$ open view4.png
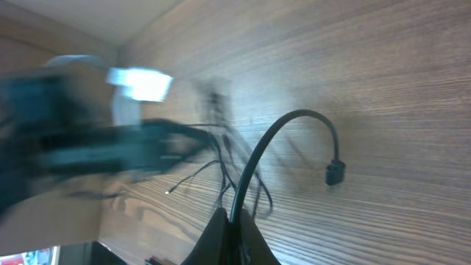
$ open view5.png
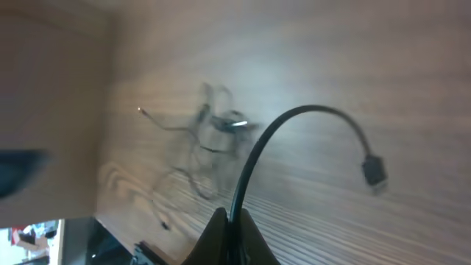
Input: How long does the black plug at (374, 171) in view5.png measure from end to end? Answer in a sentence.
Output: The span of the black plug at (374, 171) in view5.png along its longest direction is 33 mm.
